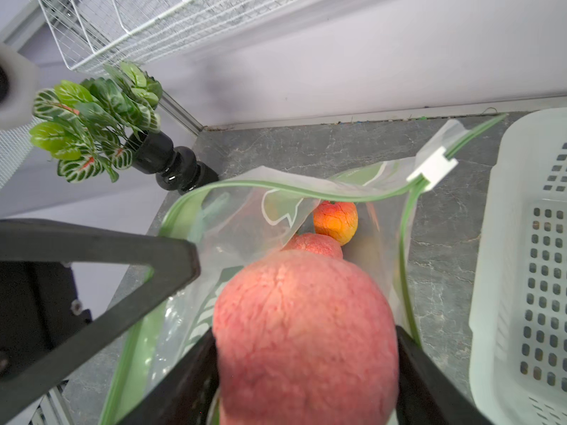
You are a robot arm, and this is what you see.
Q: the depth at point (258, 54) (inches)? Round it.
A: 18 inches, roughly.
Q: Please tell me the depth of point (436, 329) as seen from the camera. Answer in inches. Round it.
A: The camera is 11 inches from point (436, 329).
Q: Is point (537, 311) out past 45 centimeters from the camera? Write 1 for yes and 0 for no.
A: 0
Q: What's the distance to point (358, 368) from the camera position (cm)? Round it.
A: It's about 6 centimeters away.
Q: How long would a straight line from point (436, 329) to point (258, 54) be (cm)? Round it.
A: 51 centimeters or so.
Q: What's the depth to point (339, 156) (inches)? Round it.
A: Maybe 17 inches.
